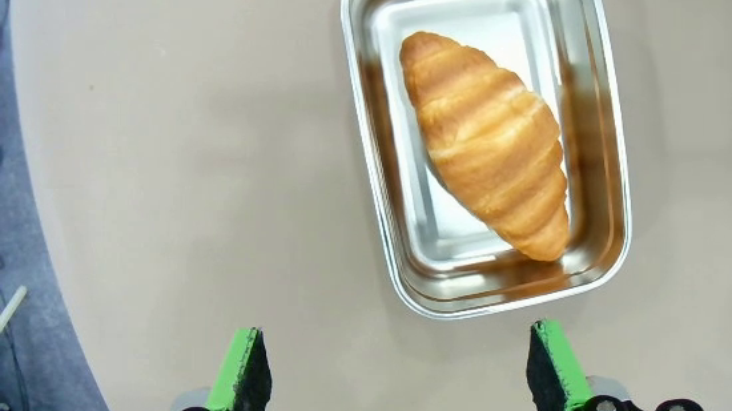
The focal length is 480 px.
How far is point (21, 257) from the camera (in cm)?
119.4
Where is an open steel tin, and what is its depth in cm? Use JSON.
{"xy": [602, 107], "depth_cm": 25.2}
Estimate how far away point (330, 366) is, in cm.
30.9
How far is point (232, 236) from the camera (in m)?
0.288
